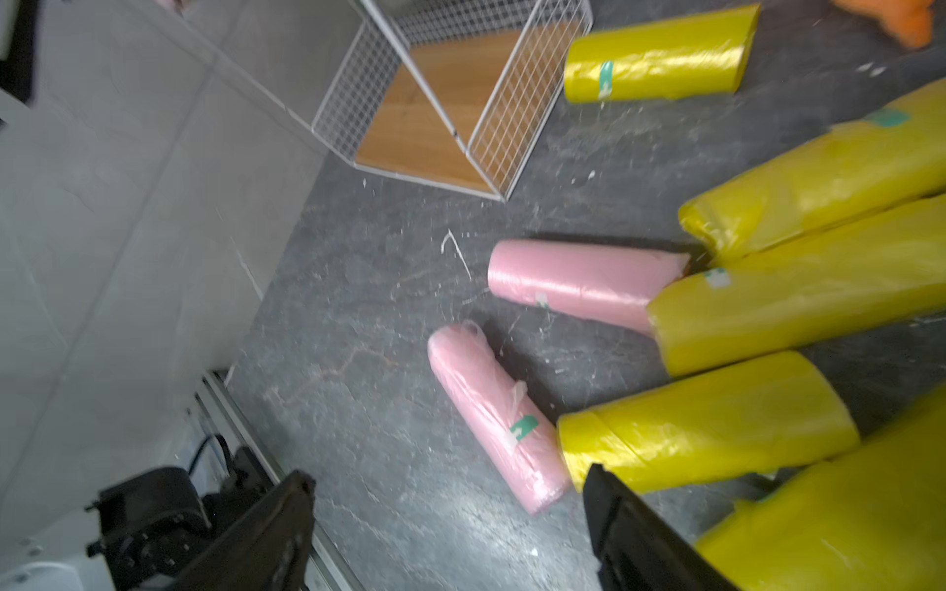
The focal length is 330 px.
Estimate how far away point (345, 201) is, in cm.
51.2
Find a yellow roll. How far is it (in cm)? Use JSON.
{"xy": [760, 415], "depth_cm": 16.6}
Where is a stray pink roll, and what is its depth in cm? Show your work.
Location: (514, 432)
Edge pixels: (472, 431), (527, 395)
Size in the image = √((527 - 472)² + (431 - 395)²) = 66 px
True size ≈ 4.8 cm
Depth = focal length · true size / size in the image = 330 · 4.8 / 66 = 24.0 cm
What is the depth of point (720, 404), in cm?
17.6
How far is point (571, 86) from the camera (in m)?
0.300
